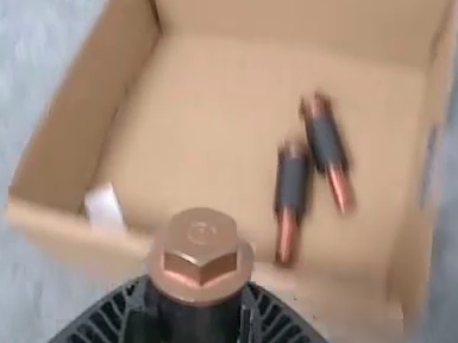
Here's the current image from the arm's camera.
required jaw opening for the copper hex bolt seen at column 325, row 139 - 1.7 cm.
point-to-point distance the copper hex bolt seen at column 325, row 139–the box seen at column 174, row 108 - 10.2 cm.
sensor-to-box seen at column 174, row 108 distance - 34.6 cm.
